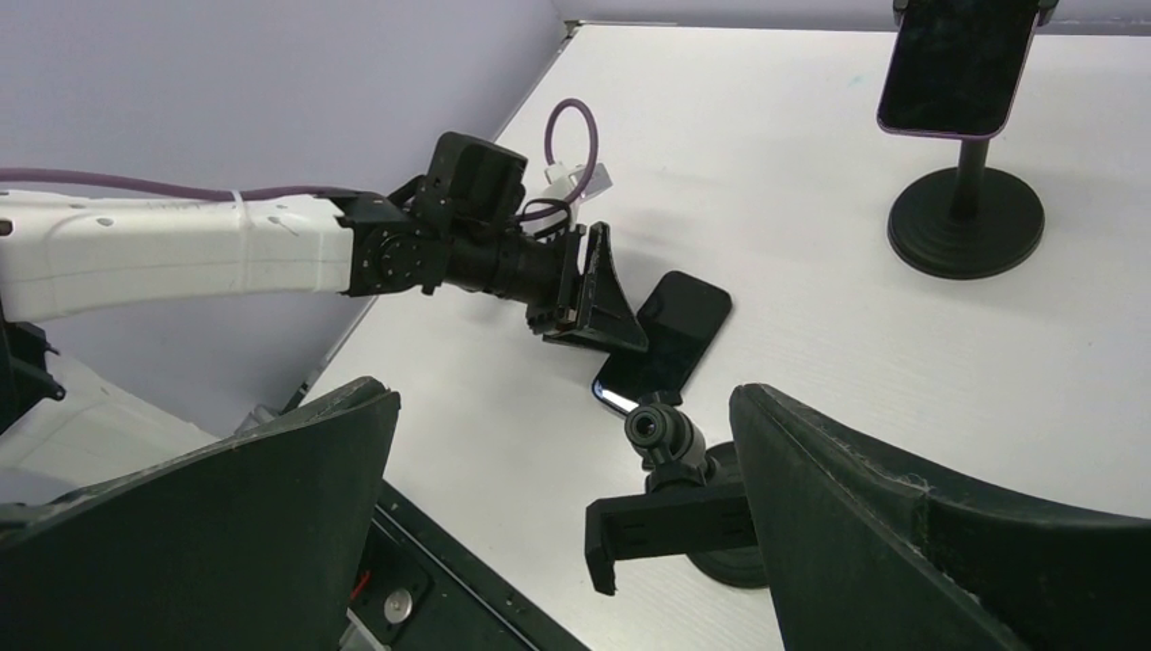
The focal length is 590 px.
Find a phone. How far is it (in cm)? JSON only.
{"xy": [684, 311], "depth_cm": 56.3}
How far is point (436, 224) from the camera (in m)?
0.437
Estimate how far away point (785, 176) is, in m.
0.604
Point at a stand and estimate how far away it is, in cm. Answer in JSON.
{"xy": [965, 224], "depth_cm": 48.3}
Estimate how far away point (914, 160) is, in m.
0.551
